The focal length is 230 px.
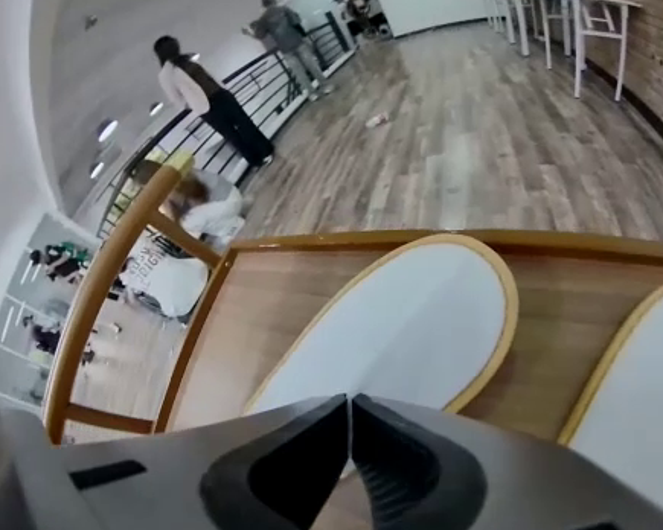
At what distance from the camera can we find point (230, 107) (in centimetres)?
198.5

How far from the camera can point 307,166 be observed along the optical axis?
1915mm

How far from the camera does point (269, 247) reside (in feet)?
0.860

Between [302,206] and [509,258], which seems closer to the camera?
[509,258]

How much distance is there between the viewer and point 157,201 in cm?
22.9

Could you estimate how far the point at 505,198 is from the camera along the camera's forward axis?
34.01 inches

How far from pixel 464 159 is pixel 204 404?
4.752 feet

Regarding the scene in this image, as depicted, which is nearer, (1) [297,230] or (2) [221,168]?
(1) [297,230]

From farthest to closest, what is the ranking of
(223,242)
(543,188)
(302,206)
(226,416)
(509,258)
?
1. (223,242)
2. (302,206)
3. (543,188)
4. (226,416)
5. (509,258)

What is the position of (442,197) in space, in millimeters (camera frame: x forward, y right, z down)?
(1042, 538, -341)

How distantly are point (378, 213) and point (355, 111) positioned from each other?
1.609 meters

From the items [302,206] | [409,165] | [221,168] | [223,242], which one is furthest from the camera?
[221,168]

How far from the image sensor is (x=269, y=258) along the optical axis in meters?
0.262

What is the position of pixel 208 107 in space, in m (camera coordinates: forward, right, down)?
(1.870, -1.177, -1.497)

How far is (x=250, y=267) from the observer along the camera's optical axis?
0.272 meters

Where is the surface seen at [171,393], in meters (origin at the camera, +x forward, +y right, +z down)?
(0.222, -0.193, 0.147)

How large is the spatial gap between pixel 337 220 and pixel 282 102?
10.457 feet

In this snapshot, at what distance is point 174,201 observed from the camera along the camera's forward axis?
1.531 m

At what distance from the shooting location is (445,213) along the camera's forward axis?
0.983 m

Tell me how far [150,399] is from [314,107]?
3787 millimetres

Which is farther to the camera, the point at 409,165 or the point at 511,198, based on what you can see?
the point at 409,165

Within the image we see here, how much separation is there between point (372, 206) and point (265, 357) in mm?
1164

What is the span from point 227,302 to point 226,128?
251.4 centimetres
